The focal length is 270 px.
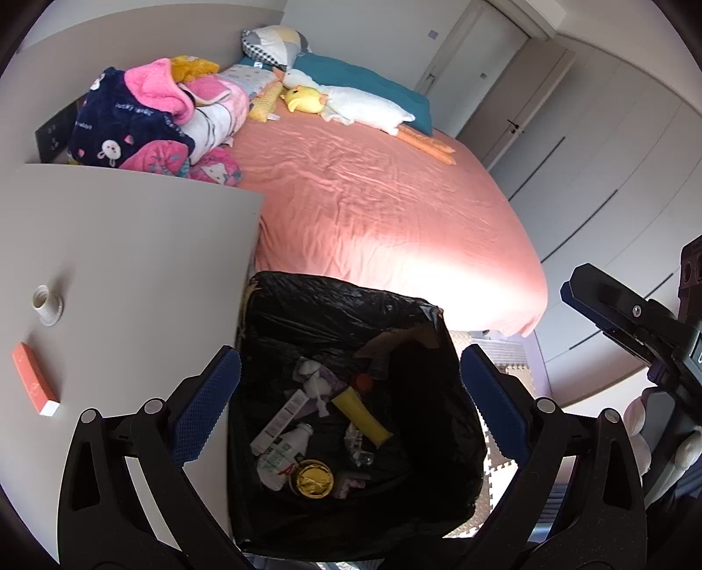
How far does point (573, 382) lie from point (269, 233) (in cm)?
213.8

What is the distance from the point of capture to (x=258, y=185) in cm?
70.9

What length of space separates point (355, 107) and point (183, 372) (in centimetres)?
143.8

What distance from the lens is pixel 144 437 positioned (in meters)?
0.05

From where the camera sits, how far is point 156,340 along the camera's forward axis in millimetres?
173

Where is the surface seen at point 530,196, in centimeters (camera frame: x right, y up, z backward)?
(158.1, 73.9, -193.6)

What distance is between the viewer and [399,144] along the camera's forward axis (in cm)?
132.8

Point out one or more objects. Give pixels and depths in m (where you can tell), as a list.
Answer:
- gold lid (314, 478): 0.360 m
- white desk (131, 263): 0.193 m
- orange box (35, 386)
- pink sheet (373, 197): 0.929 m
- yellow tube (360, 412): 0.453 m
- black bag (334, 290): 0.391 m

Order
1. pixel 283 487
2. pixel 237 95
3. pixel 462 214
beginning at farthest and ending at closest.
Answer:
pixel 462 214 → pixel 237 95 → pixel 283 487

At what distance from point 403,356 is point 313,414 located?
209mm

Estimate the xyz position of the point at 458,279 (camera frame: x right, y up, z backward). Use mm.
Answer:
(399, -1, -964)

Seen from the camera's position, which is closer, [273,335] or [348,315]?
[348,315]

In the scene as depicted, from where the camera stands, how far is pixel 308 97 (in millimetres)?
1076

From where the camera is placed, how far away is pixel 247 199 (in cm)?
29.8

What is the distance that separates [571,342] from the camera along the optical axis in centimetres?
146.3

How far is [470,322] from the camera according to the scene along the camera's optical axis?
4.012ft

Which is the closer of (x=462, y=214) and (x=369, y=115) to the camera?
(x=462, y=214)

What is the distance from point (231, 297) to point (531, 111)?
9.033 ft
